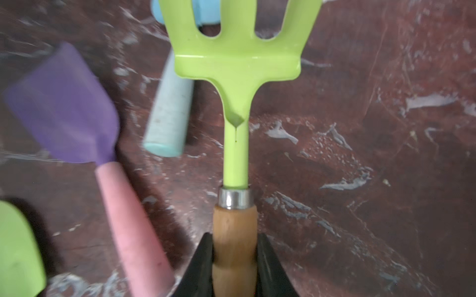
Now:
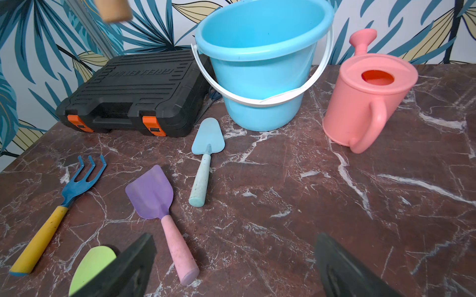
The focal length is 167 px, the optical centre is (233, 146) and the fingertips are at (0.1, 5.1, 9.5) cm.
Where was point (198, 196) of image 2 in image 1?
[165, 141]
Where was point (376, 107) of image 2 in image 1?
out of view
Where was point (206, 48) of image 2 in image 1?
out of view
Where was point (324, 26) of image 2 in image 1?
out of view
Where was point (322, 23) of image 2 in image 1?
out of view
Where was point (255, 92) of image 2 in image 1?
out of view
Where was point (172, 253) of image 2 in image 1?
[119, 253]
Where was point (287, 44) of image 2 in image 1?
out of view
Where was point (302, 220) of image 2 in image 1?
[389, 203]
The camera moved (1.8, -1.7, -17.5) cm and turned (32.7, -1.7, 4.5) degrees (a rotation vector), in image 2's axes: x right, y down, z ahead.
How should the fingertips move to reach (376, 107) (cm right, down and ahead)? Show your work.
Match in image 1: out of view, so can't triangulate
Depth by eye ≈ 22.9 cm
Right of the camera ≈ 19.6 cm
Down from the camera ≈ -4.9 cm
From the fingertips = (right, down, depth) − fingertips = (19.6, -4.9, 22.9) − (0.1, 5.1, 9.5) = (19.5, -10.0, 13.4) cm
Between the fingers? no
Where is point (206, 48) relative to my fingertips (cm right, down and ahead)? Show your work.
Match in image 1: out of view, so can't triangulate
Depth by eye ≈ 24.3 cm
Right of the camera ≈ -4.0 cm
Down from the camera ≈ -13.3 cm
From the fingertips = (right, down, depth) − fingertips = (-4.0, -13.3, 24.3) − (0.1, 5.1, 9.5) = (-4.1, -18.4, 14.8) cm
Between the fingers? no
